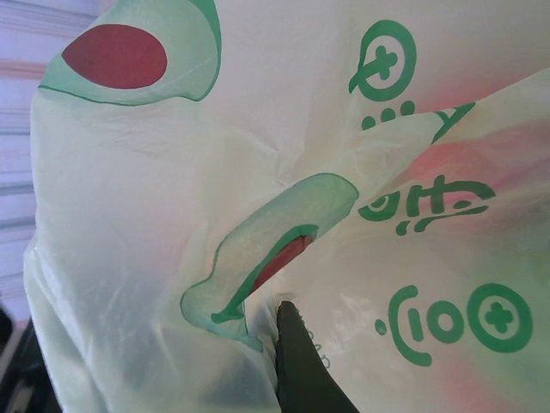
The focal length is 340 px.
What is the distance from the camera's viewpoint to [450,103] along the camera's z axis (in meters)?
0.20

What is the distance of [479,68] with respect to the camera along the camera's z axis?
19.0cm

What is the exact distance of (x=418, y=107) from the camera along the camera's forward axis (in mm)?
211

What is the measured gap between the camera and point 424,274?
0.701 ft

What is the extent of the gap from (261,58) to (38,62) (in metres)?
0.59

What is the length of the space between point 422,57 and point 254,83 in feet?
0.40

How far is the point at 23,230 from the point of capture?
680 mm

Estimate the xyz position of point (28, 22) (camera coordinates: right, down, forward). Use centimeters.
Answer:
(-45.0, -33.4, 61.9)

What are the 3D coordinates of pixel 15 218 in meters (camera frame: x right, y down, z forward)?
(-0.512, 0.029, 0.667)

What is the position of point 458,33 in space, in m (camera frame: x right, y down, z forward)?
(0.105, -0.097, 0.190)

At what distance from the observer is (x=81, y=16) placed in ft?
2.18

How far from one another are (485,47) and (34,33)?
752 millimetres

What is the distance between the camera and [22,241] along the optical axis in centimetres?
68.3

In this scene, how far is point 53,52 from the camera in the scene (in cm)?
65.0

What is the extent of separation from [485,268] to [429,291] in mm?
36

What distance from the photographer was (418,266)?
0.711ft
